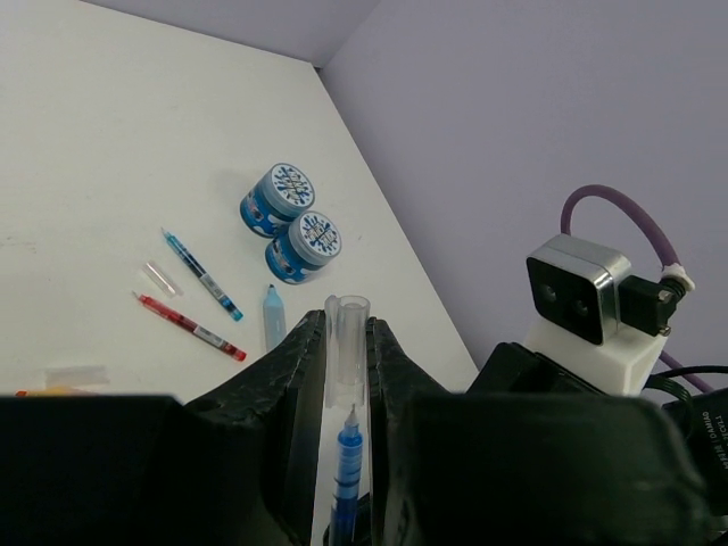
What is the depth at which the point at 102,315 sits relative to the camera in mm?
380

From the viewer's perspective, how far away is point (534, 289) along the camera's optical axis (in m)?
0.223

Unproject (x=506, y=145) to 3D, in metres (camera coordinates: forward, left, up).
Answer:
(0.696, -0.223, 0.206)

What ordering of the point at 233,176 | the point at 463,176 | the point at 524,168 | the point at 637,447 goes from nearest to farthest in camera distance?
the point at 637,447 → the point at 233,176 → the point at 524,168 → the point at 463,176

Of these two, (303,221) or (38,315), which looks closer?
(38,315)

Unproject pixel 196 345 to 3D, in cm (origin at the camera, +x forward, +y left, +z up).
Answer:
(42.6, 16.0, -6.5)

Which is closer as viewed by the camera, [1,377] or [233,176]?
[1,377]

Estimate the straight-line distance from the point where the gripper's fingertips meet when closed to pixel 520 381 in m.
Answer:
0.103

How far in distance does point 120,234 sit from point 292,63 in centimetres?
51.3

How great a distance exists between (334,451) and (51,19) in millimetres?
561

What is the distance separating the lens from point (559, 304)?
0.212 metres

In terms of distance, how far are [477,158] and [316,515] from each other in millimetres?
567

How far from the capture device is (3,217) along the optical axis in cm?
36.2

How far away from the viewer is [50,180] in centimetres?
40.2

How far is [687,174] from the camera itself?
570mm

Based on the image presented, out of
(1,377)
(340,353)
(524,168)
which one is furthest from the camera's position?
(524,168)

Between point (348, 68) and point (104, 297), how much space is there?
64.0cm

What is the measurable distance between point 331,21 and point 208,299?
566 millimetres

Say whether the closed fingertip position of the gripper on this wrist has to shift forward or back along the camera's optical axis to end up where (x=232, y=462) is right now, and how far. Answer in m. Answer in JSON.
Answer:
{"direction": "back", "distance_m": 0.100}

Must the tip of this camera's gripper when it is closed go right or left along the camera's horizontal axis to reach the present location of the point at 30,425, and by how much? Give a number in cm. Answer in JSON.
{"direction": "left", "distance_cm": 1.9}

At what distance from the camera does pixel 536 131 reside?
26.28 inches

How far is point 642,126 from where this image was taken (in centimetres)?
58.8

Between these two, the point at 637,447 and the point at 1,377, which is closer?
the point at 637,447

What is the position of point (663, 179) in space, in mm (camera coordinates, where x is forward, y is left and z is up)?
(586, -397, 130)

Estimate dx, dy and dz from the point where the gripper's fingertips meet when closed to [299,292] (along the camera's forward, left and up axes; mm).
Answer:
(401, 73, -3)

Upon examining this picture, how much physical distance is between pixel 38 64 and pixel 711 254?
81.1cm

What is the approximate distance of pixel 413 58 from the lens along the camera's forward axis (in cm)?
75.9
